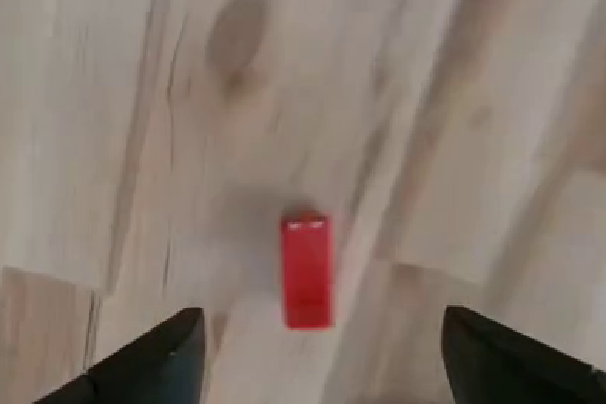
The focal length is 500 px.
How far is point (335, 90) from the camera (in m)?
0.167
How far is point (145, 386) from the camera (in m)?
0.072
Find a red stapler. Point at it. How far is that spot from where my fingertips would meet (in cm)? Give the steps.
Where the fingertips would meet: pixel (333, 328), depth ≈ 10.9 cm
Red stapler: pixel (306, 270), depth ≈ 16.5 cm
Ahead = object depth - fingertip depth = 16.5 - 10.9 = 5.6 cm
Right of the fingertips ≈ -0.3 cm
Down from the fingertips ≈ -0.9 cm
Total distance = √(ahead² + right² + down²) = √(5.6² + (-0.3)² + (-0.9)²) = 5.7 cm
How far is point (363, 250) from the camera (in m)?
0.181
